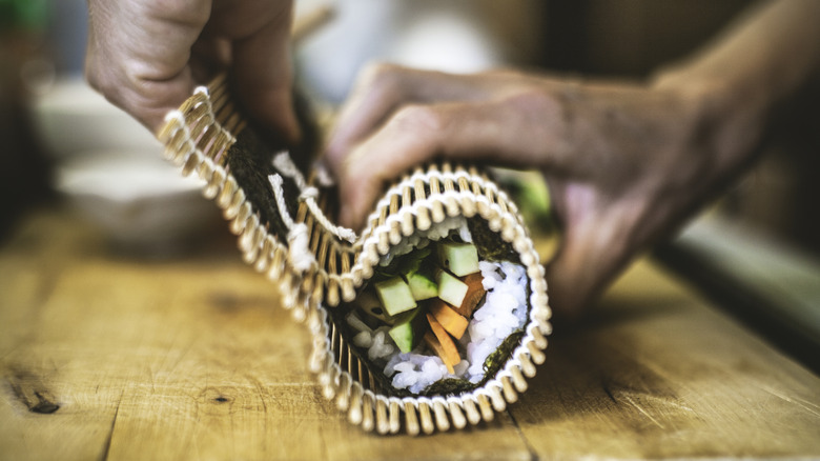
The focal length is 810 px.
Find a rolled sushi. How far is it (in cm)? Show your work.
Pixel: (439, 309)
Endpoints: (368, 366), (515, 253)
Size in the image = sqrt((515 - 368)^2 + (366 - 253)^2) = 185 px
Real size ≈ 5.8 cm
Depth = focal length * real size / size in the image = 810 * 5.8 / 185 = 25.4 cm
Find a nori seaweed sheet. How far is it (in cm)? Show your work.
Pixel: (261, 165)
Endpoints: (261, 221), (294, 88)
Size in the image = sqrt((294 - 261)^2 + (221 - 88)^2) = 137 px
Real size ≈ 4.3 cm
Depth = focal length * real size / size in the image = 810 * 4.3 / 137 = 25.4 cm
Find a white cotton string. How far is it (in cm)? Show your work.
Pixel: (293, 231)
Endpoints: (272, 175), (307, 269)
Size in the image = sqrt((307 - 272)^2 + (269 - 175)^2) = 100 px
Real size ≈ 2.9 cm
Depth = focal length * real size / size in the image = 810 * 2.9 / 100 = 23.5 cm
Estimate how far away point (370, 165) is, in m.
0.281
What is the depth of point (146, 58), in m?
0.251
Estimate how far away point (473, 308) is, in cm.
25.5
